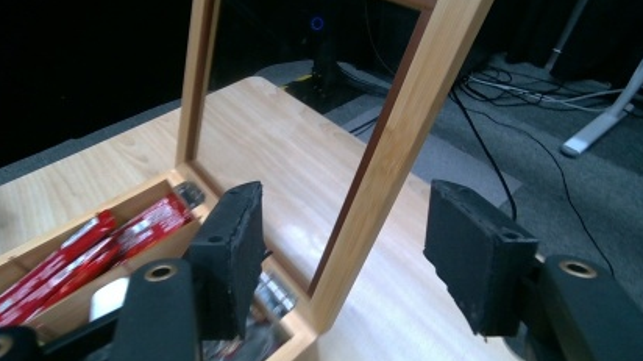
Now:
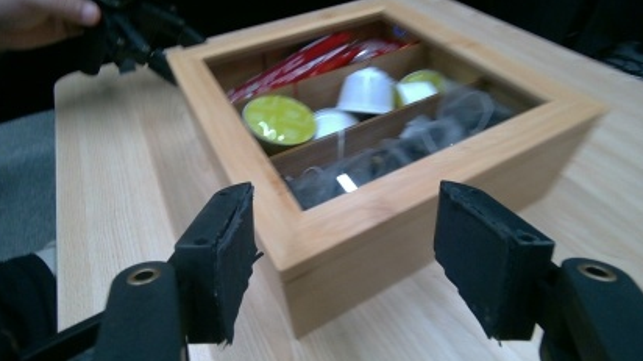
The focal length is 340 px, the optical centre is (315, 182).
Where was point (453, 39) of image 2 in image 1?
hidden
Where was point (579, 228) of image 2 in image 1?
out of view
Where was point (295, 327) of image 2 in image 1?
out of view
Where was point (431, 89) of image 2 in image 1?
hidden
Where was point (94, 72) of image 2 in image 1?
out of view
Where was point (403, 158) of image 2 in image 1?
out of view
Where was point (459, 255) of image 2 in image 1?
on the gripper
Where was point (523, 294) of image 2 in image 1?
on the gripper
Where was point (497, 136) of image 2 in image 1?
out of view
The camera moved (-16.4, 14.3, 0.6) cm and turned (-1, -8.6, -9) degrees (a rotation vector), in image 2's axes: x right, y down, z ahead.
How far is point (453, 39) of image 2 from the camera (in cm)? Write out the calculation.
Match in image 1: hidden, so can't triangulate
Estimated depth: about 29.8 cm
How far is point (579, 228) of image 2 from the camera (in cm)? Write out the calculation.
Match in image 1: out of view, so can't triangulate
Estimated depth: about 25.4 cm
